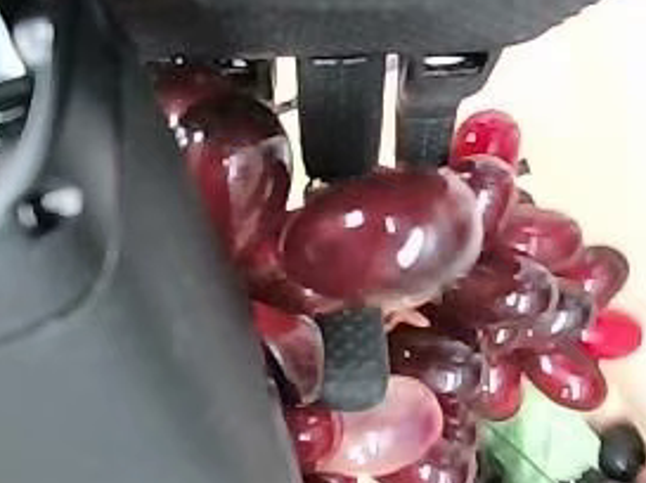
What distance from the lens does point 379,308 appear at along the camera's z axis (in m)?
0.122

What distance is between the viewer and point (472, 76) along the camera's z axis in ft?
0.417

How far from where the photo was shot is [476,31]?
7.6 centimetres

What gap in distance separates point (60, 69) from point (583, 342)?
211 mm

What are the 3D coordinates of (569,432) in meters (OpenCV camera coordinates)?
(0.100, 0.079, 0.306)

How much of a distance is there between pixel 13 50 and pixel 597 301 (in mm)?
201

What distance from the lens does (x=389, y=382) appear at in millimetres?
135

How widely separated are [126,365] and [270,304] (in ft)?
0.212

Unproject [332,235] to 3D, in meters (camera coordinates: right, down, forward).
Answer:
(0.001, -0.001, 0.112)

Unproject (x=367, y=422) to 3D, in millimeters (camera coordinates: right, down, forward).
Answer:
(8, 33, 130)

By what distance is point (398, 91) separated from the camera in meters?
0.140

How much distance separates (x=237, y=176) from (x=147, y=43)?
0.139 feet

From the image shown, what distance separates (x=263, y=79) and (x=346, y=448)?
0.231 ft

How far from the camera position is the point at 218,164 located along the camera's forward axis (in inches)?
4.71

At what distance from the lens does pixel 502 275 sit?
0.174 meters

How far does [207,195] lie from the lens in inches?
4.60

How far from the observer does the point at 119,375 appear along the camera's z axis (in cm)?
6.0
